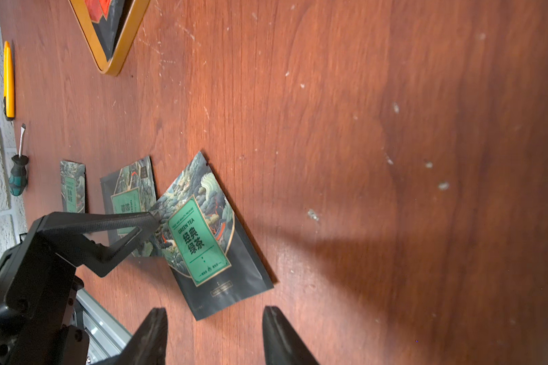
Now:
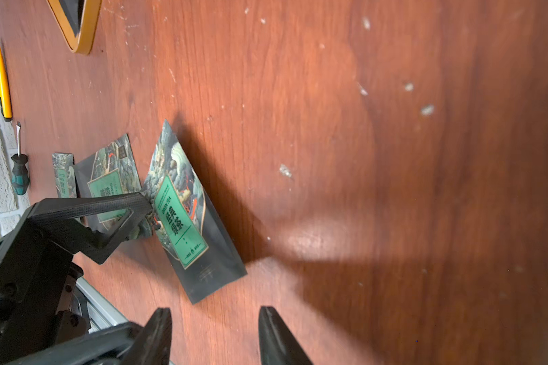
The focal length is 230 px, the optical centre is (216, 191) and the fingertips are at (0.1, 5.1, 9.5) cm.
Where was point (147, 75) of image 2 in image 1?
[179, 107]
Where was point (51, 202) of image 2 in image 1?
[62, 216]
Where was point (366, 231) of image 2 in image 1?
[385, 278]
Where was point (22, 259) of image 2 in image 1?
[33, 274]
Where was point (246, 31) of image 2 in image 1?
[285, 90]
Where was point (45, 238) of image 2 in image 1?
[52, 252]
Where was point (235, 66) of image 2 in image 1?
[272, 118]
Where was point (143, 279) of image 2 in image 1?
[153, 293]
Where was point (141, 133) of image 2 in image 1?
[166, 158]
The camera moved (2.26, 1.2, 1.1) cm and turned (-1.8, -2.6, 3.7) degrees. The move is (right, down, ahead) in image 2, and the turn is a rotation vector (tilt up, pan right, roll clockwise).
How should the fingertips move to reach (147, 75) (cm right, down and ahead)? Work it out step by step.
In image 1: (179, 107)
Lens distortion: small
With the camera's turn undone = (179, 107) rotated by (1.8, 2.6, -3.7) degrees = (184, 102)
Disparity in x = 184 - 147 = 37 px
Pixels from centre = 184 - 216 = -32 px
Depth = (focal length * move right - pixels from centre * move ahead) / disparity = (230 * 2.26 - (-32) * 1.1) / 37 = (519.8 - (-35.2)) / 37 = 555 / 37 = 15.0 cm
Right of the camera ≈ -4.5 cm
Down from the camera ≈ -7.1 cm
From the fingertips = (right, down, depth) - fingertips = (-4.5, -7.1, 15.0) - (0.1, 5.1, 9.5) = (-4.6, -12.2, 5.5) cm
Between the fingers? no
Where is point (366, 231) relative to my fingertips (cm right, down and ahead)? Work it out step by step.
In image 1: (385, 278)
Lens distortion: small
With the camera's turn undone = (385, 278) rotated by (1.8, 2.6, -3.7) degrees = (405, 261)
Disparity in x = 405 - 366 = 39 px
Pixels from centre = 405 - 216 = 189 px
Depth = (focal length * move right - pixels from centre * move ahead) / disparity = (230 * 2.26 - 189 * 1.1) / 39 = (519.8 - 207.9) / 39 = 311.9 / 39 = 8.0 cm
Right of the camera = (x - centre x) * depth / focal length = (366 - 216) * 8.0 / 230 = 5.2 cm
Down from the camera = (y - centre y) * depth / focal length = (231 - 191) * 8.0 / 230 = 1.4 cm
From the fingertips = (right, down, depth) - fingertips = (5.2, 1.4, 8.0) - (0.1, 5.1, 9.5) = (5.1, -3.7, -1.5) cm
Between the fingers? no
